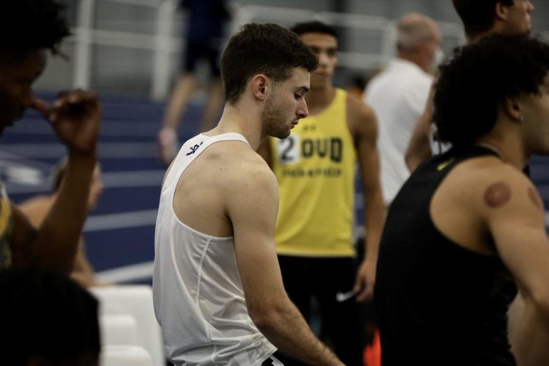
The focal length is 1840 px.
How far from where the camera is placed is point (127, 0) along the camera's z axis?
31.1 meters

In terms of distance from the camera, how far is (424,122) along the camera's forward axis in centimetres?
834

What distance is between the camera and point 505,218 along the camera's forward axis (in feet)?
15.3

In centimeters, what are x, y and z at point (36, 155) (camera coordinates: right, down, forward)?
(-283, -32, 2194)

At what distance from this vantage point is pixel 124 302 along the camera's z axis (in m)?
9.06

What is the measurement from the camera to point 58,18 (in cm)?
518

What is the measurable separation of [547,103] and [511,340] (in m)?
0.70

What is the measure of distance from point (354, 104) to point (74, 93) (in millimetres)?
4253

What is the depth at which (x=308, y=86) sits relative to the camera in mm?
6148

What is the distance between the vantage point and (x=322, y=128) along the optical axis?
9745 millimetres

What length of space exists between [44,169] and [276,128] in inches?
596

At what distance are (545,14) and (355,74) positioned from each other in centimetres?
1194

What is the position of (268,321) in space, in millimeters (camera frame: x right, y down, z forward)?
(-19, 403, 5360)

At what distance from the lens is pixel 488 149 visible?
16.6 feet

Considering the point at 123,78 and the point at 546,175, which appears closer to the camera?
the point at 546,175

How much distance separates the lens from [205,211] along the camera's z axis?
214 inches

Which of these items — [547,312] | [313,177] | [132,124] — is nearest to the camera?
[547,312]

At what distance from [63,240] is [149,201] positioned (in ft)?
47.2

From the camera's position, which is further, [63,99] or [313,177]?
[313,177]

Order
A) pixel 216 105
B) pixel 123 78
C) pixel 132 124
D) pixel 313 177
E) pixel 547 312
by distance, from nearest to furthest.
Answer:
pixel 547 312 → pixel 313 177 → pixel 216 105 → pixel 132 124 → pixel 123 78

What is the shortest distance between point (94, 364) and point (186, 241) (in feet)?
6.26

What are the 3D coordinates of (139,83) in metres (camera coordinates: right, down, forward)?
(-2.69, -2.00, 36.94)

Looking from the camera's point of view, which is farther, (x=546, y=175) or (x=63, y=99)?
(x=546, y=175)
